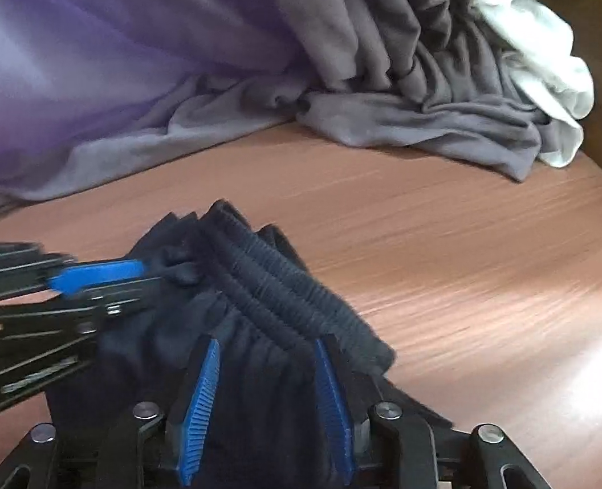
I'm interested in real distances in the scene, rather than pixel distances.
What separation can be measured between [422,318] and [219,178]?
0.208m

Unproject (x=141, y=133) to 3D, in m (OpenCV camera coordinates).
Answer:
(-0.159, -0.114, 0.321)

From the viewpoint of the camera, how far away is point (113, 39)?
270mm

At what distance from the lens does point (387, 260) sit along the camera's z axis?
24.0 cm

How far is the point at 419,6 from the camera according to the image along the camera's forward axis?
0.246m

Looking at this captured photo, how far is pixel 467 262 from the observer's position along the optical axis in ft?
0.762

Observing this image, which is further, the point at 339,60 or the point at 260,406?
the point at 339,60

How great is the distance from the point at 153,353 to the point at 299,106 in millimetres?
280

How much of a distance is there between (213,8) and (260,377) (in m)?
0.271

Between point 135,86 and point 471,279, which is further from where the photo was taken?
point 135,86

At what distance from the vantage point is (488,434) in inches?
2.70

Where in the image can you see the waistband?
[284,289]

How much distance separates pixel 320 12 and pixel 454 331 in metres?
0.242

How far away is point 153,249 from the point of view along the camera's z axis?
0.224m

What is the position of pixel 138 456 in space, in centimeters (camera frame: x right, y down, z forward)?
(-3.2, 4.4, 5.8)

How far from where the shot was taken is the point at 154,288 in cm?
18.7

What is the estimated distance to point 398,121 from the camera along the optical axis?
12.37 inches

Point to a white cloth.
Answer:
[545, 45]

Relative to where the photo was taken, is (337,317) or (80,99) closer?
(337,317)
